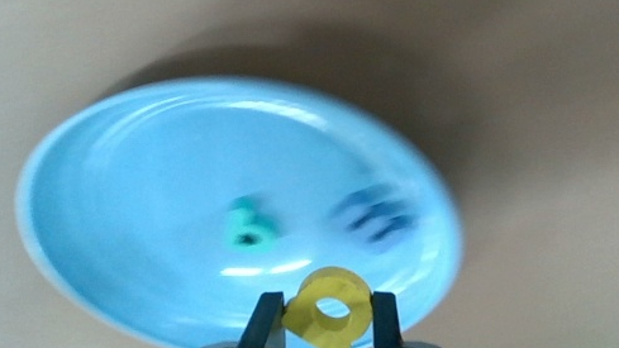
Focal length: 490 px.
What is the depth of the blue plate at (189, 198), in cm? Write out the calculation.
Real size ≈ 18.3 cm
Opposite edges: (22, 233), (443, 186)
Apparent size = √((443 - 22)² + (233 - 186)²) = 424 px
Depth = focal length · real size / apparent size = 490 · 18.3 / 424 = 21.1 cm
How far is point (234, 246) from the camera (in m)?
0.244
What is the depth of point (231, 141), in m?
0.210
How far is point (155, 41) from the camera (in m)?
0.188
